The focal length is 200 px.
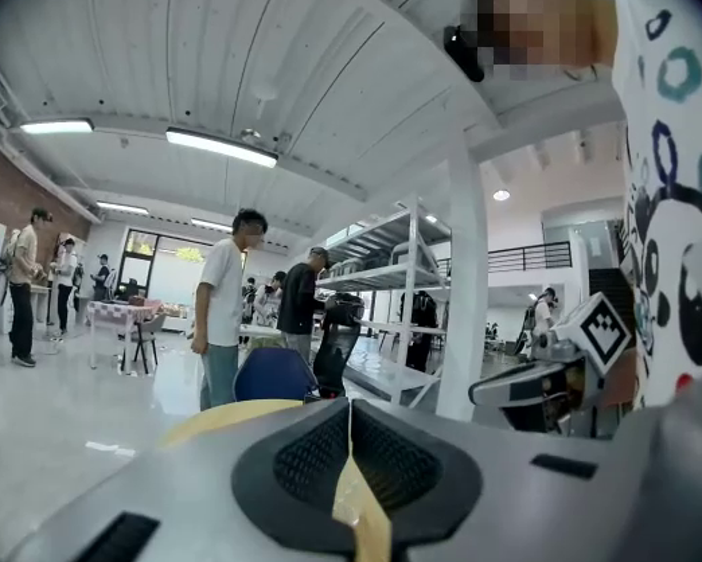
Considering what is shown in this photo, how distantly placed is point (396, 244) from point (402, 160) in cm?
109.8

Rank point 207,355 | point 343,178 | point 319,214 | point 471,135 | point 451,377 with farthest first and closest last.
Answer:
1. point 319,214
2. point 343,178
3. point 471,135
4. point 451,377
5. point 207,355

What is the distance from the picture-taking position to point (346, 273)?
2228mm

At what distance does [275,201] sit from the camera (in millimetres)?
3523

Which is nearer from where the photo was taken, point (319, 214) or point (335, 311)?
point (335, 311)

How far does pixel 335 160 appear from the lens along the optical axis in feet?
8.01

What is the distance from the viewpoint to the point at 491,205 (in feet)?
22.08

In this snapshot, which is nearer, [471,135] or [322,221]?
[471,135]

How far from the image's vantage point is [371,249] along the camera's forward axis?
243.0 cm

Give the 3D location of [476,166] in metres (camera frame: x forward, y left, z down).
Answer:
(1.653, -1.190, -1.119)

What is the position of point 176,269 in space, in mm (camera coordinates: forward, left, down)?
(4292, 4468, -383)

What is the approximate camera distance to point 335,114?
175.3 cm

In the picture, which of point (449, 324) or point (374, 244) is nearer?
point (449, 324)

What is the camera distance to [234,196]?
3376 millimetres

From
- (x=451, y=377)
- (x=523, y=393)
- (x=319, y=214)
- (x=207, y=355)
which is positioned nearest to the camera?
(x=523, y=393)

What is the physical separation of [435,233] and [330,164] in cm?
169.7

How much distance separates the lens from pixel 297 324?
1797mm

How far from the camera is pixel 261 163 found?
6.525ft

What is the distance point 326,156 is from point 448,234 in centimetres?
177.6

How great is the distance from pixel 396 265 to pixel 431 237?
63.3 cm

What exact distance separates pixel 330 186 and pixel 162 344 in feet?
14.22

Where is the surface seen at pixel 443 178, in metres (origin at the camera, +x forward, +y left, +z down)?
(2.153, -1.065, -1.214)

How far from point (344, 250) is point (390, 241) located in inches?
26.03
